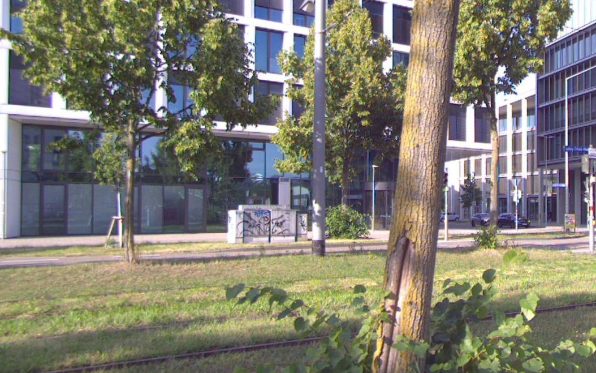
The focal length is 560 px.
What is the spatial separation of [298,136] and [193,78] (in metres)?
10.6

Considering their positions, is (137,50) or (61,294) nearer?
(61,294)

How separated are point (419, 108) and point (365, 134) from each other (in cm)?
2521

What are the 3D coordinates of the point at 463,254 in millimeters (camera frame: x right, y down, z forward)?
(4323, 1718, 14007)

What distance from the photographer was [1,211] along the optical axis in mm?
33280

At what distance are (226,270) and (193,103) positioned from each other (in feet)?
11.1

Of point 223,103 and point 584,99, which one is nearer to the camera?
point 223,103

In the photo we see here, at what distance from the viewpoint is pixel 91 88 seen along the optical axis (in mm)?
13422

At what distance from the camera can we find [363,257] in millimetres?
13555

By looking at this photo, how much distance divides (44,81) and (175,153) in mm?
2839

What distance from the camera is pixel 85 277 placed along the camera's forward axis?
11140 millimetres

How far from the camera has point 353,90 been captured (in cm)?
2300

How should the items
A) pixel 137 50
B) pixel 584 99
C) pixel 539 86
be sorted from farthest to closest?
pixel 539 86, pixel 584 99, pixel 137 50

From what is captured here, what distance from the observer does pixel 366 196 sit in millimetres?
52632

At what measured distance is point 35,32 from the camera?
11541mm

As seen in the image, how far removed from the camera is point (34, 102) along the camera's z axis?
34007 millimetres

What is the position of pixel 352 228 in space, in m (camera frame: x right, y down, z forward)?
(2.56, 1.86, 25.79)

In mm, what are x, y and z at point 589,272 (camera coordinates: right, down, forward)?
(5659, 1616, 10048)

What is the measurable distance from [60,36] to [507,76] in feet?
40.1

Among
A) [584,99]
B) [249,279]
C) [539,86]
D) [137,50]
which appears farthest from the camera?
[539,86]

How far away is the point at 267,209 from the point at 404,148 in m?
22.4

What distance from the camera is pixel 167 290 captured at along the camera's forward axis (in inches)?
369

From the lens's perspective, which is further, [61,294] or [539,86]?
[539,86]
